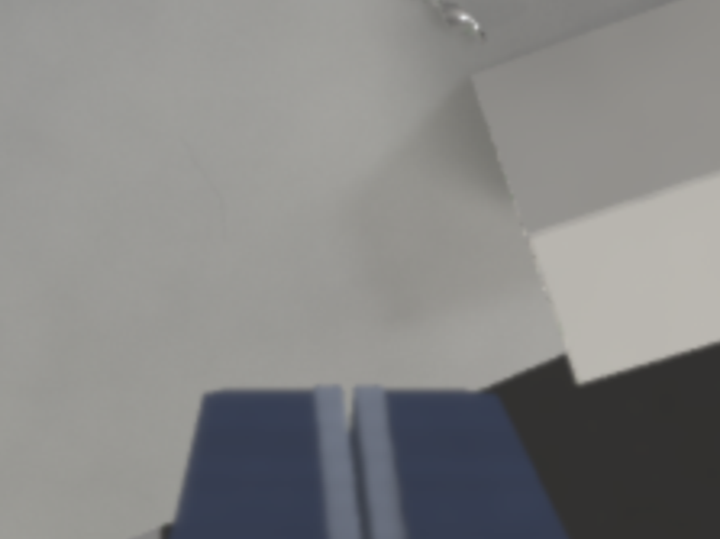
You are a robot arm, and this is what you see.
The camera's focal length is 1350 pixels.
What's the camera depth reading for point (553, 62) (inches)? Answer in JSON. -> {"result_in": 8.7}
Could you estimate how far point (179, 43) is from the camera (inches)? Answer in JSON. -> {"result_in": 8.6}
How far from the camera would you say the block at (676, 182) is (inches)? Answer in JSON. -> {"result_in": 7.4}
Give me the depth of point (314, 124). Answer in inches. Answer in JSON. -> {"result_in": 9.0}
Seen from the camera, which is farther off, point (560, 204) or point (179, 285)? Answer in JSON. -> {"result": "point (179, 285)"}
